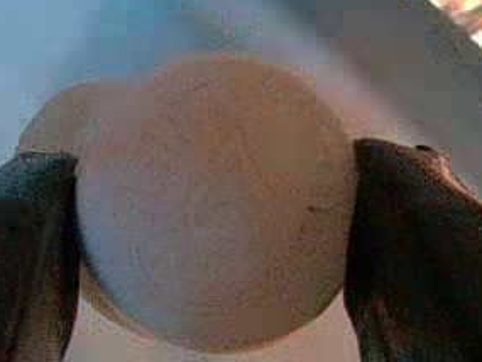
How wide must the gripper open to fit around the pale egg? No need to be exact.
4cm.
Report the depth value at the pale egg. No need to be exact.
8cm.
